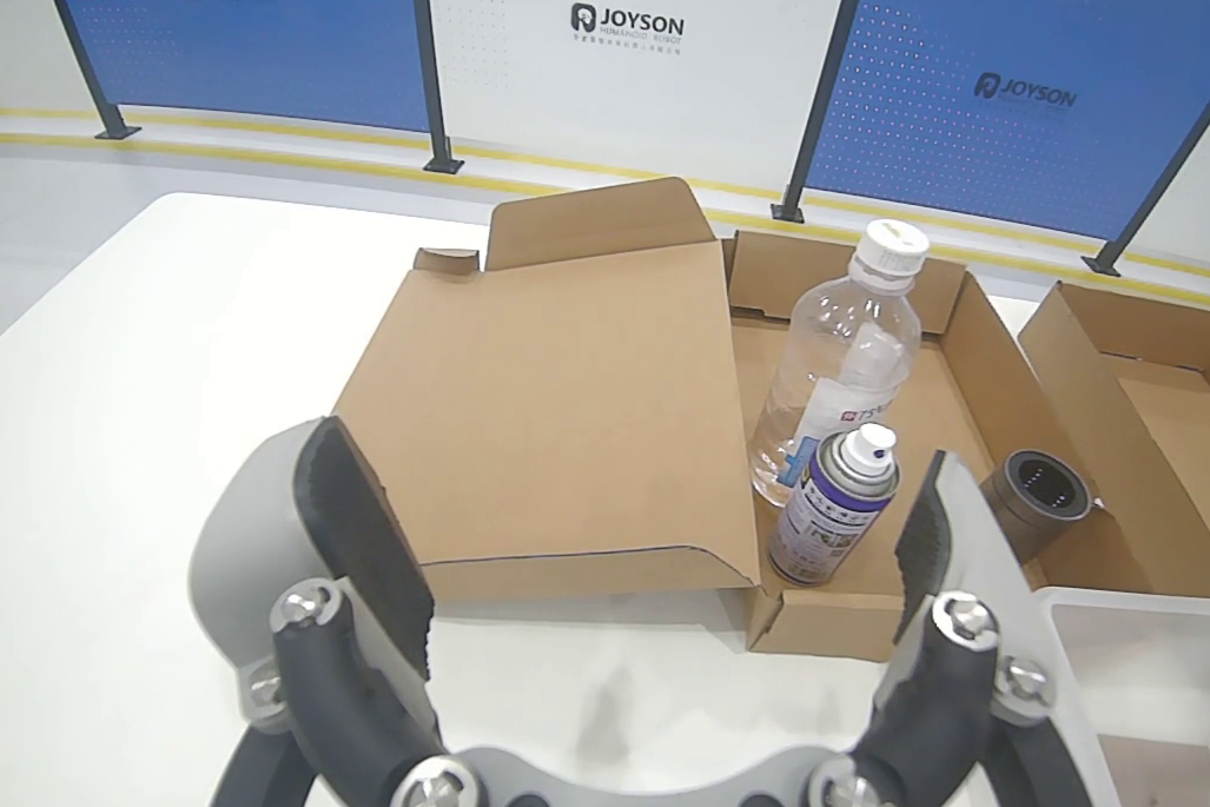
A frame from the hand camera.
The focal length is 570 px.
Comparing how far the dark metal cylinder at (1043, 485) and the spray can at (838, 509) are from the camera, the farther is the dark metal cylinder.
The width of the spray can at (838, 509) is four centimetres.
